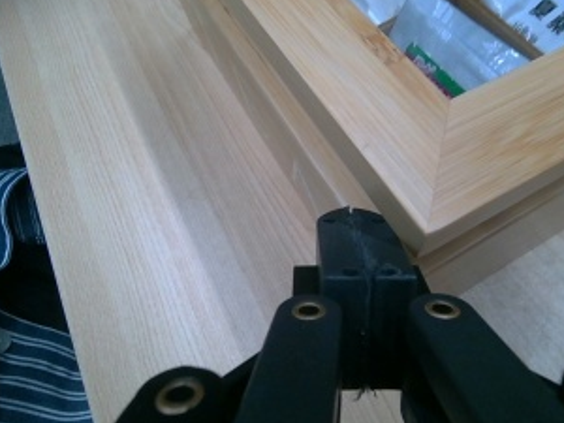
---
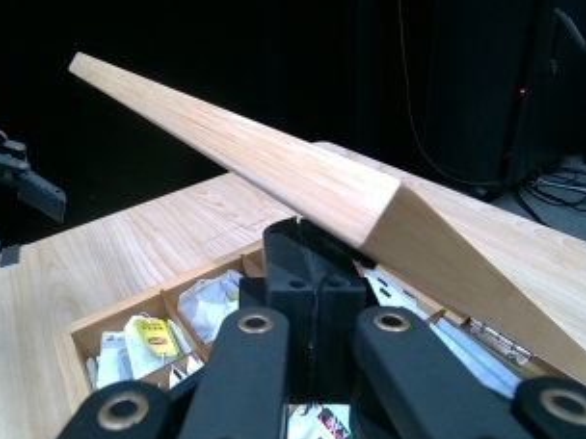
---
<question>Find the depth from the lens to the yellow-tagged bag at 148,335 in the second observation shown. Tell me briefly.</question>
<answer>Approximately 277 mm.</answer>
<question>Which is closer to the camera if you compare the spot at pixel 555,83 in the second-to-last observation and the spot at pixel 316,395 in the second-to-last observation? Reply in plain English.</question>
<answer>The spot at pixel 316,395 in the second-to-last observation, I think.</answer>
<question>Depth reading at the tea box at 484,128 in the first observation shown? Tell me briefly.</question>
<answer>Around 84 mm.</answer>
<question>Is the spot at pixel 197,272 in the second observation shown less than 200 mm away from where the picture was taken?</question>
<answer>No</answer>
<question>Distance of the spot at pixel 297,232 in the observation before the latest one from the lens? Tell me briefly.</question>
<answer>I'd estimate 193 mm.</answer>
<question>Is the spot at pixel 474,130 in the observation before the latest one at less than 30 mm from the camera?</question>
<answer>No</answer>
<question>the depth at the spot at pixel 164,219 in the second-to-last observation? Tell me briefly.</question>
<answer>About 210 mm.</answer>
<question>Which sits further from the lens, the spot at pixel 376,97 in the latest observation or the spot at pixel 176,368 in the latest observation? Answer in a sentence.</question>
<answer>The spot at pixel 376,97 in the latest observation is further away.</answer>
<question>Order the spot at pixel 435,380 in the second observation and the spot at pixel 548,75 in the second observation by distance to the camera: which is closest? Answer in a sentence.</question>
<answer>The spot at pixel 435,380 in the second observation is closer to the camera.</answer>
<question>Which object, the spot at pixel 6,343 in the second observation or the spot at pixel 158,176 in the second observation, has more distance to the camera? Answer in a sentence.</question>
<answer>I think the spot at pixel 158,176 in the second observation.</answer>
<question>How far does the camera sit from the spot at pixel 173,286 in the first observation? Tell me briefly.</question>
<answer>I'd estimate 193 mm.</answer>
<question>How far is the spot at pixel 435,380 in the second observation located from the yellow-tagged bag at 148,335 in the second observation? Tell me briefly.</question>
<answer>About 255 mm, straight-line.</answer>
